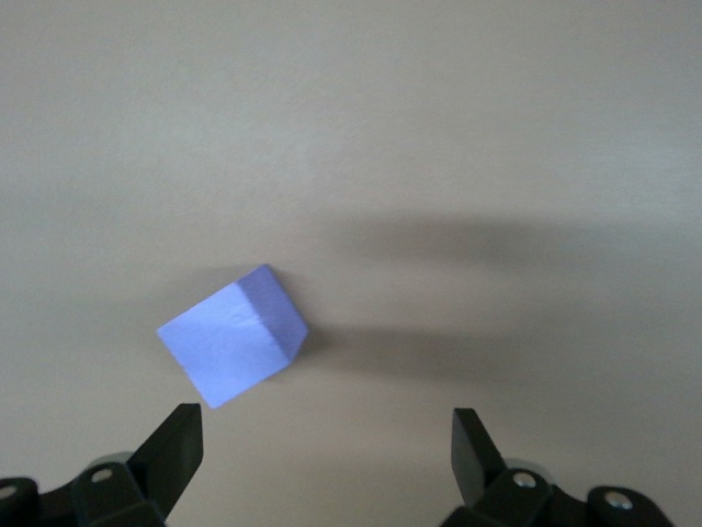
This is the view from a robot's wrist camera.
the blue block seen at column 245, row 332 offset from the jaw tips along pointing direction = 86 mm
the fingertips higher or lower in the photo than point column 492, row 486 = higher
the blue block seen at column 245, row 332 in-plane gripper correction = left: 54 mm; up: 17 mm
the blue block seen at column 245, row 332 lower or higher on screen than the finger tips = higher
